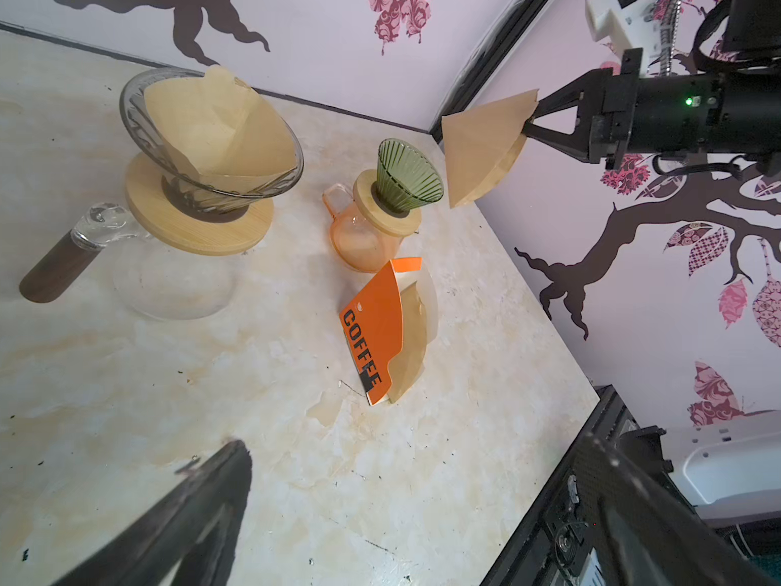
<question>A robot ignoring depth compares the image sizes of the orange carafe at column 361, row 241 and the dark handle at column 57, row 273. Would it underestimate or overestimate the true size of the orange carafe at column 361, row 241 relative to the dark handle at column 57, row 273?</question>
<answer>Underestimate</answer>
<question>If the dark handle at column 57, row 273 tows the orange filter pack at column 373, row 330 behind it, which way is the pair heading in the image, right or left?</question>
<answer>Left</answer>
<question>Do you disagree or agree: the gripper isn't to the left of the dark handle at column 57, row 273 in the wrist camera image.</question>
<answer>Agree</answer>
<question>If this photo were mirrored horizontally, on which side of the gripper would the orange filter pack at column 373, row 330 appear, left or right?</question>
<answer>Right</answer>
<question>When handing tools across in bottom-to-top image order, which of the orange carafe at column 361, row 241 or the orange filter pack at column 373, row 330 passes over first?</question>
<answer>The orange filter pack</answer>
